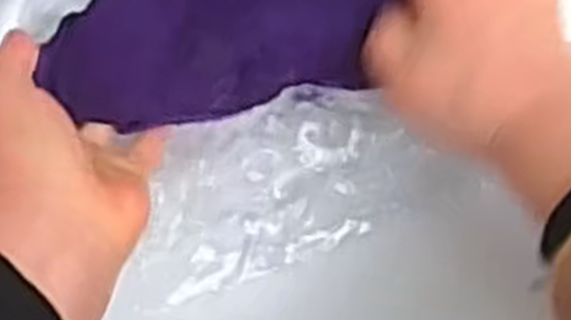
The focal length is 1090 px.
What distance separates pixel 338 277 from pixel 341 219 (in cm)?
2.8

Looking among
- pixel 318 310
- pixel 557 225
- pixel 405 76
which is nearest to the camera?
pixel 557 225

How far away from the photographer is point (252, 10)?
51.4 cm

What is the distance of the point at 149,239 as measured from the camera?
530 millimetres

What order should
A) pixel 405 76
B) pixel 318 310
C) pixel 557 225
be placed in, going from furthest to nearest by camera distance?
pixel 318 310 → pixel 405 76 → pixel 557 225

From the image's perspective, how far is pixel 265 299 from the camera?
0.531 meters

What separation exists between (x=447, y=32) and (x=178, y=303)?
0.183 metres

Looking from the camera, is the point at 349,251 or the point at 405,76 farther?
the point at 349,251

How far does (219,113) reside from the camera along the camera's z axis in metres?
0.529

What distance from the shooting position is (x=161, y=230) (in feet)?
1.741

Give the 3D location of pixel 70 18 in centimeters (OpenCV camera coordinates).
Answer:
(-10.1, -6.7, 51.9)

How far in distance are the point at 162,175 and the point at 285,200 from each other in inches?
2.38

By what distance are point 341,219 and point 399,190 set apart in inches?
1.25

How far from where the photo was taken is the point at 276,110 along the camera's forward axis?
1.712 ft

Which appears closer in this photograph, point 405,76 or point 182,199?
point 405,76

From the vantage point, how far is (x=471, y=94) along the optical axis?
1.478 ft

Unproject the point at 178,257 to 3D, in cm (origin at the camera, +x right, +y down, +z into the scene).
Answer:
(-5.1, 4.6, 53.1)

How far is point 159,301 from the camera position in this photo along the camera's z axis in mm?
526

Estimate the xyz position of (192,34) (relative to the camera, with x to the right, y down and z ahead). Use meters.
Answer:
(-0.043, -0.059, 0.511)

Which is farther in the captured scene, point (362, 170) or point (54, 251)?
point (362, 170)

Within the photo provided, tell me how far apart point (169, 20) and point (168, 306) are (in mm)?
135

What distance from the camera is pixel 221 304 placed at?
53.0 centimetres

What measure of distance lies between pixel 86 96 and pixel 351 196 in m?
0.136
